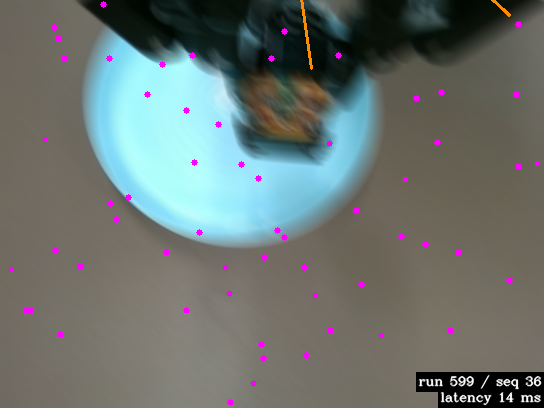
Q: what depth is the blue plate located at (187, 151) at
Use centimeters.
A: Close to 22.2 cm.
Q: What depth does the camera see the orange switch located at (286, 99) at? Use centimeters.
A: About 13.2 cm from the camera.
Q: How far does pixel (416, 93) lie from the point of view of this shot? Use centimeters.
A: Its depth is about 24.1 cm.
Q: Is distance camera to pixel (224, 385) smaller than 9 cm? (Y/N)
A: N
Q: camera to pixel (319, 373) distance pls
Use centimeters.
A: 20.7 cm from the camera.
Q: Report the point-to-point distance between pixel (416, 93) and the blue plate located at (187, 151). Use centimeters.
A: Roughly 17.0 cm in a straight line.
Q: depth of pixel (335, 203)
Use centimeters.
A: It's about 22.5 cm away.
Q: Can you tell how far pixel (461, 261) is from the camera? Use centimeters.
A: Its depth is about 22.2 cm.
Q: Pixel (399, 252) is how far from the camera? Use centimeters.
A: About 22.1 cm from the camera.
